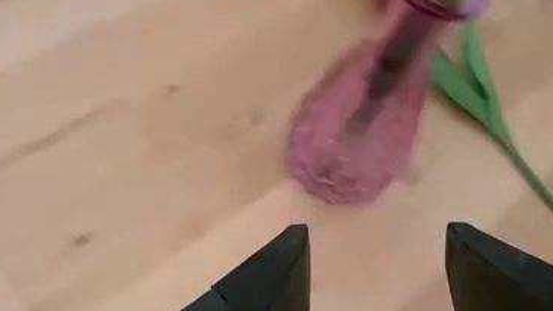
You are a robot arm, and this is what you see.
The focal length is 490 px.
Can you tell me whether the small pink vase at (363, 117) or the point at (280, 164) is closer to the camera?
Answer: The small pink vase at (363, 117)
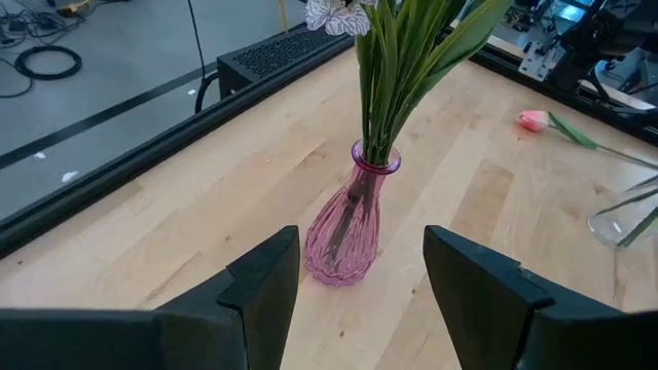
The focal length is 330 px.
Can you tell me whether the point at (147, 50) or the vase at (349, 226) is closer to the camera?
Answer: The vase at (349, 226)
